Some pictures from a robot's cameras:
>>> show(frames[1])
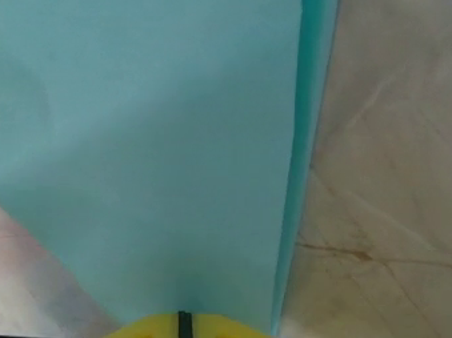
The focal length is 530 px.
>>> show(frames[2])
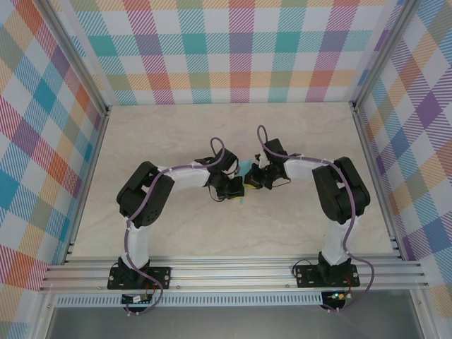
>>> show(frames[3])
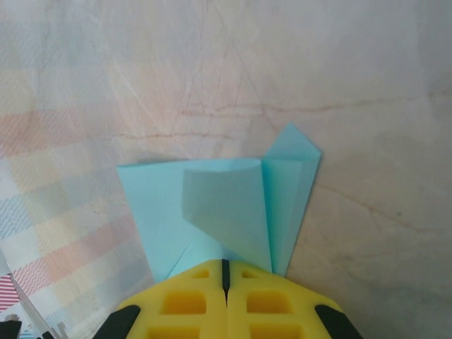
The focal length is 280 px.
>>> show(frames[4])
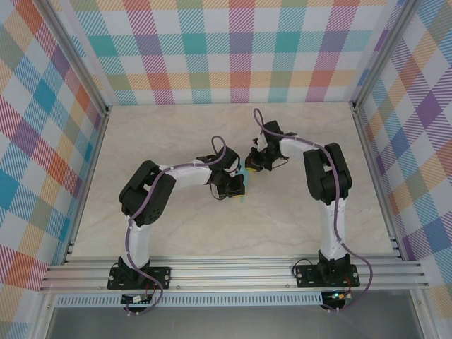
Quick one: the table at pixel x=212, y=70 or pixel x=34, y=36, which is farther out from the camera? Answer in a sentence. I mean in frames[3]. Measured from the camera, the farther of pixel x=34, y=36 and the table at pixel x=212, y=70 is pixel x=34, y=36.
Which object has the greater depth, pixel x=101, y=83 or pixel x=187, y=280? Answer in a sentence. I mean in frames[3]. Of pixel x=101, y=83 and pixel x=187, y=280, the more remote from the camera is pixel x=101, y=83.
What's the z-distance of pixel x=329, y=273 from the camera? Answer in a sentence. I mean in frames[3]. Pixel x=329, y=273 sits 69 millimeters from the camera.
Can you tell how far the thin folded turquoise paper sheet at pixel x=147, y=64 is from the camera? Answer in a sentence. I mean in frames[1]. The camera is separated from the thin folded turquoise paper sheet at pixel x=147, y=64 by 92 millimeters.
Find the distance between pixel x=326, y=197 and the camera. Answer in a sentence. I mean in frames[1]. The estimated depth of pixel x=326, y=197 from the camera is 83 millimeters.
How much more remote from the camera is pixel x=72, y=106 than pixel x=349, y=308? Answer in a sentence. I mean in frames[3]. The depth of pixel x=72, y=106 exceeds that of pixel x=349, y=308 by 63 millimeters.
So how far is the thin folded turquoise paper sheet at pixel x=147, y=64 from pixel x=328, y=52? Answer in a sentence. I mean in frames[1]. The thin folded turquoise paper sheet at pixel x=147, y=64 and pixel x=328, y=52 sit about 34 millimeters from each other.
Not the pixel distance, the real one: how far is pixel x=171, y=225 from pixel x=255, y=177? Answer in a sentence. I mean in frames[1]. The real-world distance between pixel x=171, y=225 and pixel x=255, y=177 is approximately 26 millimeters.
